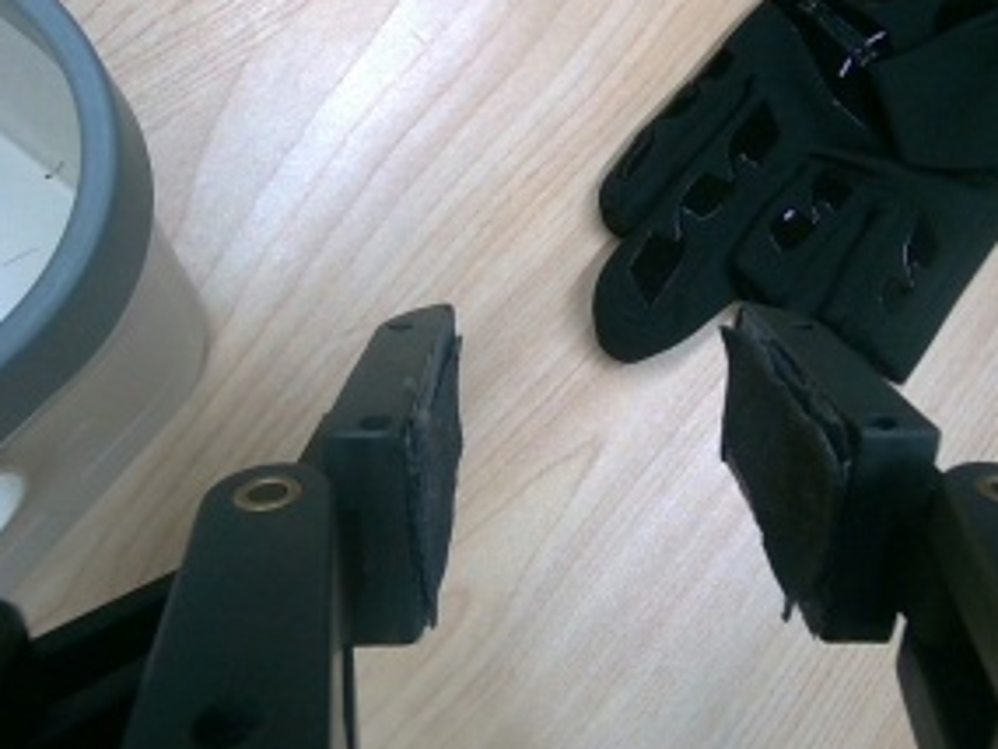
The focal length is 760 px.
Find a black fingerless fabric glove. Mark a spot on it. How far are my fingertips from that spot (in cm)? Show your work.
Where the fingertips would meet: pixel (611, 395), depth ≈ 11.2 cm
Black fingerless fabric glove: pixel (817, 190), depth ≈ 20.2 cm
Forward = object depth - fingertip depth = 20.2 - 11.2 = 9.0 cm
Right of the fingertips ≈ 6.3 cm
Down from the fingertips ≈ -5.3 cm
Distance = sqrt(forward^2 + right^2 + down^2) = sqrt(9.0^2 + 6.3^2 + (-5.3)^2) = 12.2 cm
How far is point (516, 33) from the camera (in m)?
0.21
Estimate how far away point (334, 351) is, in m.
0.19
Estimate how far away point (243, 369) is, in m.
0.18
